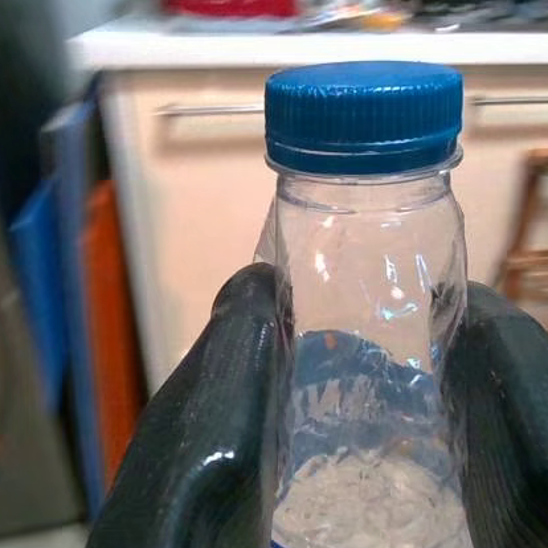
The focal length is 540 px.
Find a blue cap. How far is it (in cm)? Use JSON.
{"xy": [363, 114], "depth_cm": 6.7}
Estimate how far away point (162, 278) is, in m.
0.79
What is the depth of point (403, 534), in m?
0.10
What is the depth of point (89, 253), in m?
0.66
